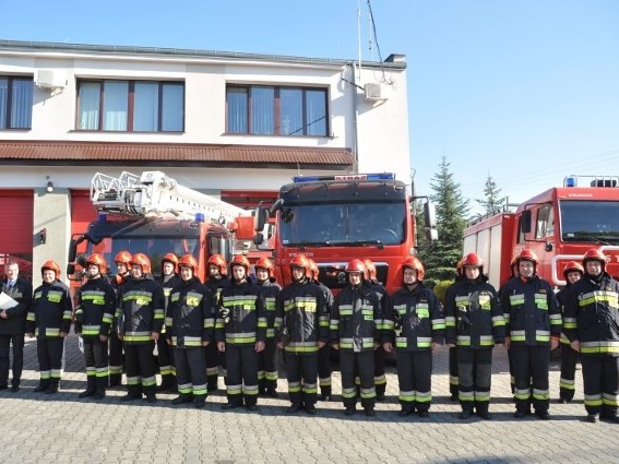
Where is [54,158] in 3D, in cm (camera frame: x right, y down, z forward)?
(-725, -208, 1559)

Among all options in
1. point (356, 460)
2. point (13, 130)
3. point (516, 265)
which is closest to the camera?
point (356, 460)

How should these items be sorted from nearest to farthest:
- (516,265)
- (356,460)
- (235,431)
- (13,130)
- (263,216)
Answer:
(356,460)
(235,431)
(516,265)
(263,216)
(13,130)

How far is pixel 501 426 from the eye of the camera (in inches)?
231

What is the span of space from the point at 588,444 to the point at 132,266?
18.0ft

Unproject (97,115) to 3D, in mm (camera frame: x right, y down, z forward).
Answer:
(-6563, -3620, 17026)

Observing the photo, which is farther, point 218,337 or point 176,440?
point 218,337

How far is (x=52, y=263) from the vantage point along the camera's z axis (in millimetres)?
7712

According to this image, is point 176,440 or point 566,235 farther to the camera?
point 566,235

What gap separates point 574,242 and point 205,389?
6.17 meters

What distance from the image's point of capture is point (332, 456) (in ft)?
16.1

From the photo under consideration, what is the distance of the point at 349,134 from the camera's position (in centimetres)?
1777

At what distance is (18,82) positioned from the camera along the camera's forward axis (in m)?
16.7

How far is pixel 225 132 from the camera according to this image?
56.7ft

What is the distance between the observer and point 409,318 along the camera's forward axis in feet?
20.7

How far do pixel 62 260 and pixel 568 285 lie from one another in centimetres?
1350

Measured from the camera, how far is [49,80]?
634 inches

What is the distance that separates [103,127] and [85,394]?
1171cm

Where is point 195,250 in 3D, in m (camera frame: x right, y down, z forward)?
(-1.84, 0.30, 8.92)

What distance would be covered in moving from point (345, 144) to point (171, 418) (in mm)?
12850

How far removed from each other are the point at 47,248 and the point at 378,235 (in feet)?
37.0

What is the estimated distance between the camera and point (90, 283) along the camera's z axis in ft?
24.3

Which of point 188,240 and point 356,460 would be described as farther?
point 188,240
